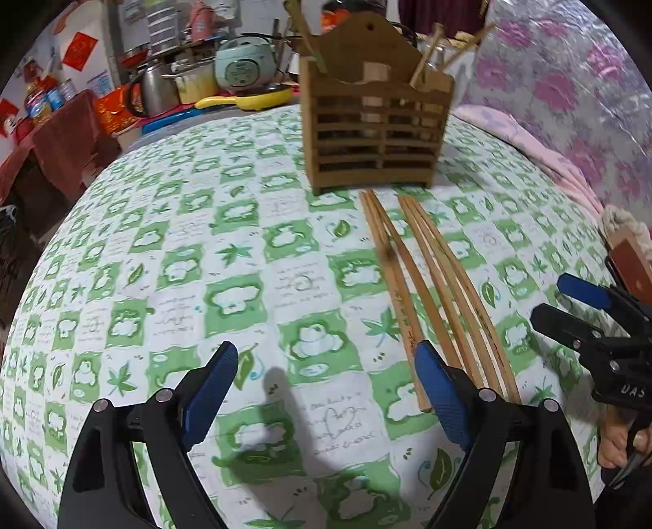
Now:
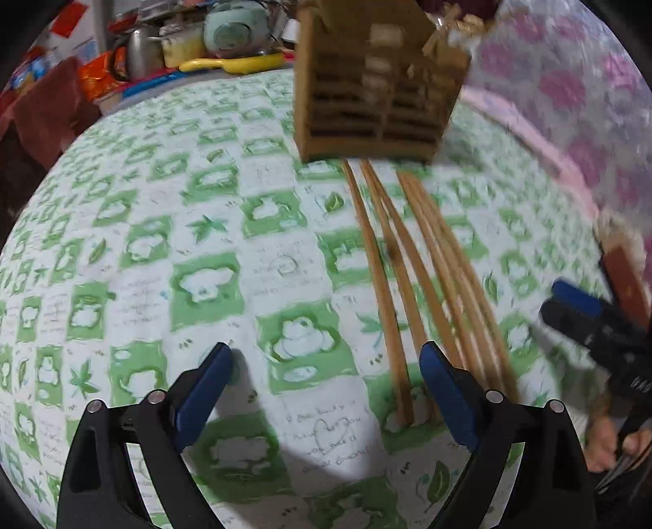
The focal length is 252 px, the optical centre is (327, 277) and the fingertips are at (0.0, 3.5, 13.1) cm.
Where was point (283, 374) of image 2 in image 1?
[299, 370]
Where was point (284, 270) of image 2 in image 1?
[301, 287]
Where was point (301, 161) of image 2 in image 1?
[313, 194]
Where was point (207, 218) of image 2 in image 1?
[233, 246]
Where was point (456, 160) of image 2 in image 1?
[454, 180]
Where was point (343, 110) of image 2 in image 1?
[345, 145]
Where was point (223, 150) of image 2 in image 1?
[244, 187]
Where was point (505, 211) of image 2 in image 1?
[503, 222]
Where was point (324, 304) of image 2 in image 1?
[334, 313]
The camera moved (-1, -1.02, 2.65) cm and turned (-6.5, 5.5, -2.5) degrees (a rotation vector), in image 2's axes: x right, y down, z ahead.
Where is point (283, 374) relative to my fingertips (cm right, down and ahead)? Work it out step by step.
Match in image 1: (299, 370)
Lens distortion: small
With the camera's turn undone = (299, 370) rotated by (6.5, -5.5, 2.5) degrees = (272, 338)
Parallax in y = 338 − 374 = -36 px
Pixels from centre = 338 − 277 = 61 px
Depth = (focal length × move down − pixels from centre × move ahead) ÷ parallax = (252 × (-1.02) − 61 × 2.65) ÷ (-36) = (-257.04 − 161.65) ÷ (-36) = -418.69 ÷ (-36) = 11.6 cm
Right of the camera ≈ -2.2 cm
Down from the camera ≈ 4.8 cm
From the fingertips = (right, down, depth) − fingertips = (-2.2, 4.8, 11.6) − (0.0, 3.5, 13.1) = (-2.2, 1.3, -1.5) cm
If I closed now, would that point be between the fingertips? maybe
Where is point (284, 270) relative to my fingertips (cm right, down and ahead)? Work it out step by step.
Match in image 1: (301, 287)
Lens distortion: too large to triangulate
Depth ≈ 14.4 cm
Right of the camera = (x − centre x) × depth ÷ focal length = (284 − 327) × 14.4 ÷ 252 = -2.5 cm
Down from the camera = (y − centre y) × depth ÷ focal length = (270 − 277) × 14.4 ÷ 252 = -0.4 cm
From the fingertips = (right, down, depth) − fingertips = (-2.5, -0.4, 14.4) − (0.0, 3.5, 13.1) = (-2.5, -3.9, 1.3) cm
If I closed now, would that point be between the fingertips? no
